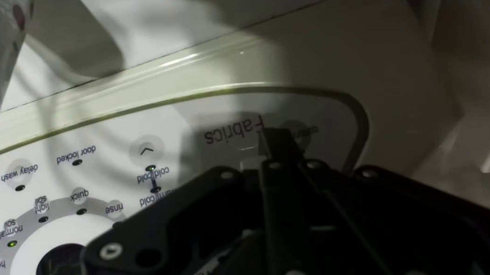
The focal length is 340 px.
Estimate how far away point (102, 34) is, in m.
0.19
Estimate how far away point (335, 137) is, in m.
0.18
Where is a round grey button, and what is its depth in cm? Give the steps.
Location: (147, 148)
Edges: (129, 156), (164, 145)
Apparent size = √((164 − 129)² + (156 − 145)²) = 37 px
Actual size ≈ 2.1 cm
Distance = focal length × actual size / apparent size = 340 × 2.1 / 37 = 19.3 cm
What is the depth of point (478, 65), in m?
0.21
